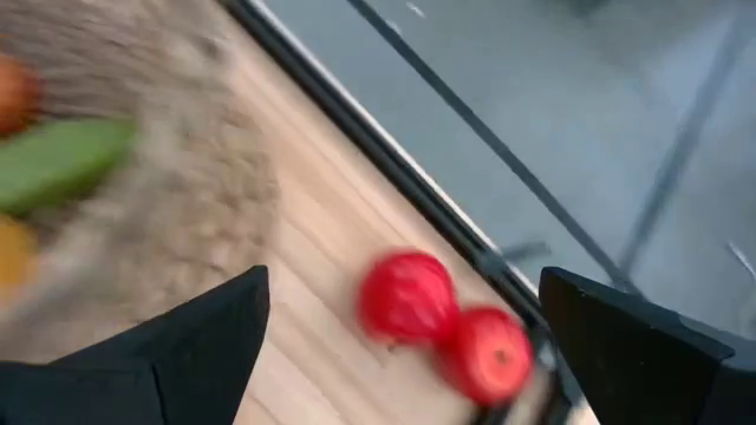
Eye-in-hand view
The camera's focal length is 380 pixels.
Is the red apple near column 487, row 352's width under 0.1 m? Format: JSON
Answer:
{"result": true}
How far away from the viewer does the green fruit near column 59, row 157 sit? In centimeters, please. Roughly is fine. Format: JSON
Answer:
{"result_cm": 25}
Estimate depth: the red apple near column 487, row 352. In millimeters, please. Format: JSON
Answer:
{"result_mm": 297}
